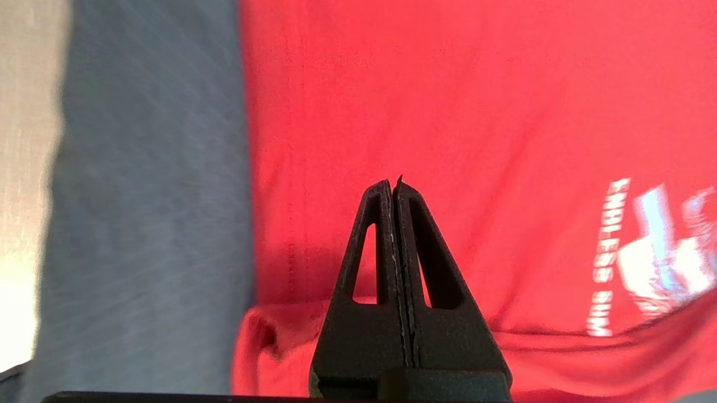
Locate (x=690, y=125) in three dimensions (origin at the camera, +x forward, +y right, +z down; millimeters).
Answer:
(239, 223, -55)

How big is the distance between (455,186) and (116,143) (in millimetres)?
147

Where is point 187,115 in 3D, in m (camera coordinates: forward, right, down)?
(0.138, -0.065, -0.035)

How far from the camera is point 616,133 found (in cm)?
21.8

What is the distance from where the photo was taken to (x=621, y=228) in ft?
0.743

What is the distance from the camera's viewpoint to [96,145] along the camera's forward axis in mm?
138

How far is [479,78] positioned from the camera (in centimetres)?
17.6

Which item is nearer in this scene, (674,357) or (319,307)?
(319,307)

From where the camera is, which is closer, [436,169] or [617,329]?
[436,169]

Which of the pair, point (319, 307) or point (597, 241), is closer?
point (319, 307)

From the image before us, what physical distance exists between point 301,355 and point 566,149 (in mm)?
180

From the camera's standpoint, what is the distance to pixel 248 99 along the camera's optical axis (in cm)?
13.8

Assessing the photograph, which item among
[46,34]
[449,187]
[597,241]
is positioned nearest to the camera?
[46,34]

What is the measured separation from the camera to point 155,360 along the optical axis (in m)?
0.151

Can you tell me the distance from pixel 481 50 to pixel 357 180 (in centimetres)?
8.9

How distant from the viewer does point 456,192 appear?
0.591 ft

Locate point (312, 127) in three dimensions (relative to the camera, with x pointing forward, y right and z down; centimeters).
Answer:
(14.7, -1.8, -3.2)

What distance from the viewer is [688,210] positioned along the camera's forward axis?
244mm

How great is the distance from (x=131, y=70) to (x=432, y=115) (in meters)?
0.124

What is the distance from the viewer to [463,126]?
176 mm

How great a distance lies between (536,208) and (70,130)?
0.731ft

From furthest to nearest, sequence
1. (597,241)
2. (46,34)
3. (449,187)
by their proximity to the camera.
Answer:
(597,241)
(449,187)
(46,34)

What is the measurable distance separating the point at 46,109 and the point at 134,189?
0.042 m
